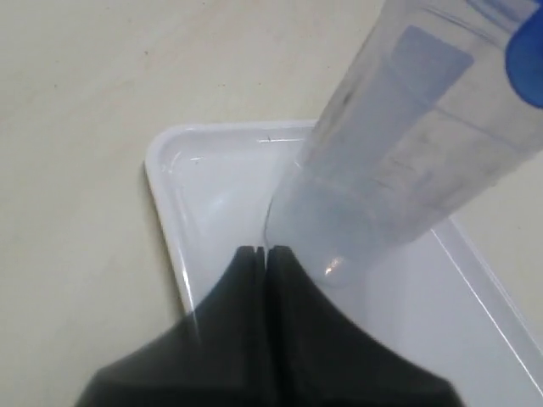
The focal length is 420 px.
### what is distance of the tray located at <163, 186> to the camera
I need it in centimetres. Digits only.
22.6

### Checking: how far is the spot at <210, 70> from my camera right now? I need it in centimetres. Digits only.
30.5

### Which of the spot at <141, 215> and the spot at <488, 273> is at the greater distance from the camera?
spot at <488, 273>

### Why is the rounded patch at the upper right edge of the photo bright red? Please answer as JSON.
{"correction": "The rounded patch at the upper right edge is blue, not red."}

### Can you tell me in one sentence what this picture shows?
A clear, see-through container tilts over a shallow white tray on a pale cream surface, with a dark gripper at the bottom edge and a bit of blue at the upper right.

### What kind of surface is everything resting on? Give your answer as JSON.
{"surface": "a plain, pale cream-coloured flat surface"}

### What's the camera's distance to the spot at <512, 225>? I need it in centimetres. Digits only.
31.2

